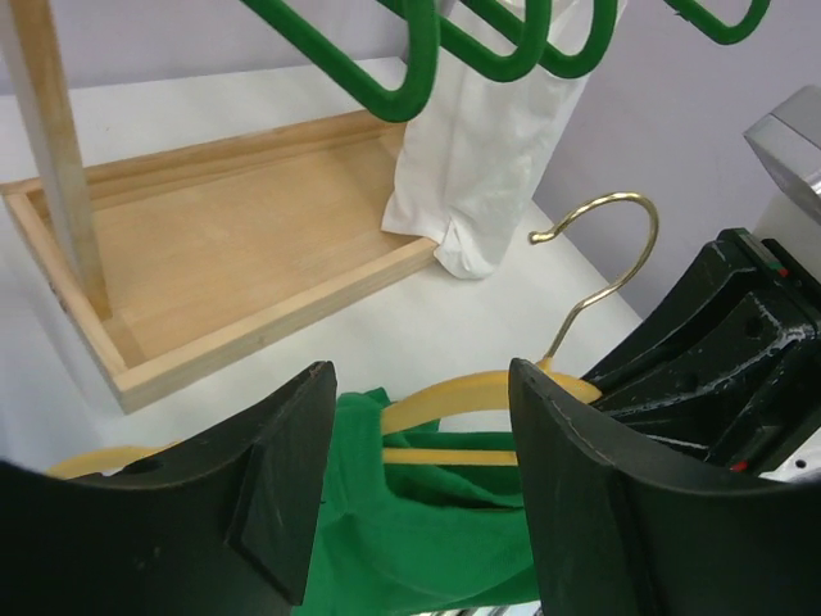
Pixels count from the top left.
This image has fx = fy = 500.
For this image, determine the depth of the green fabric @ 414,539. Round it. Say it as you would aloud.
ten inches
